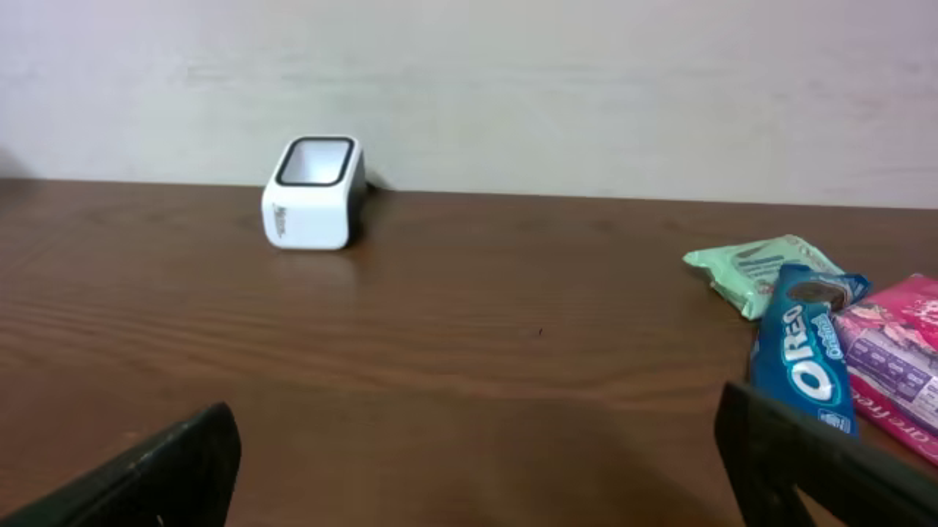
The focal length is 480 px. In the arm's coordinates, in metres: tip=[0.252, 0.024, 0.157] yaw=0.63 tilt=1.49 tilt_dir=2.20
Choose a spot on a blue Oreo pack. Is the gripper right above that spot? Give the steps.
Blue Oreo pack: pixel (799, 368)
Spot straight below the gripper: below the picture
Offset right in the picture ≈ 0.211 m
Offset up in the picture ≈ 0.165 m
Picture right, in the arm's axes = (cos(yaw), sin(yaw)) = (cos(0.63), sin(0.63)) = (0.808, 0.589)
Picture up, in the arm's axes = (-sin(yaw), cos(yaw)) = (-0.589, 0.808)
Move = offset right × picture right + offset up × picture up = 0.211 × (0.808, 0.589) + 0.165 × (-0.589, 0.808) = (0.073, 0.258) m
Goal = tip + move = (0.252, 0.024) + (0.073, 0.258) = (0.325, 0.282) m
Distance to move = √(0.073² + 0.258²) = 0.268 m
Lined up (within 0.02 m)? 0.268 ≥ 0.02, so no
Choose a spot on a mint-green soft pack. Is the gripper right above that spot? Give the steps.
Mint-green soft pack: pixel (740, 265)
Spot straight below the gripper: below the picture
Offset right in the picture ≈ 0.236 m
Offset up in the picture ≈ 0.291 m
Picture right, in the arm's axes = (cos(yaw), sin(yaw)) = (cos(0.63), sin(0.63)) = (0.808, 0.589)
Picture up, in the arm's axes = (-sin(yaw), cos(yaw)) = (-0.589, 0.808)
Move = offset right × picture right + offset up × picture up = 0.236 × (0.808, 0.589) + 0.291 × (-0.589, 0.808) = (0.019, 0.374) m
Goal = tip + move = (0.252, 0.024) + (0.019, 0.374) = (0.271, 0.398) m
Distance to move = √(0.019² + 0.374²) = 0.374 m
Lined up (within 0.02 m)? 0.374 ≥ 0.02, so no
